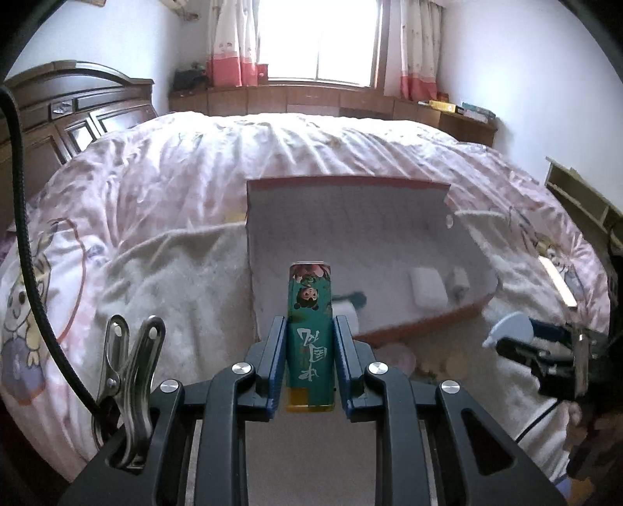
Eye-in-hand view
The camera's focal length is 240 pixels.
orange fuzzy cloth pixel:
Can't see any orange fuzzy cloth.
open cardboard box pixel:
(351, 218)
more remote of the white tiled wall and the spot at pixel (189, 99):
Not in the image.
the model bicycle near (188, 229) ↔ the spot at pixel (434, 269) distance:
Not in frame.
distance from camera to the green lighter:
11.9 cm.
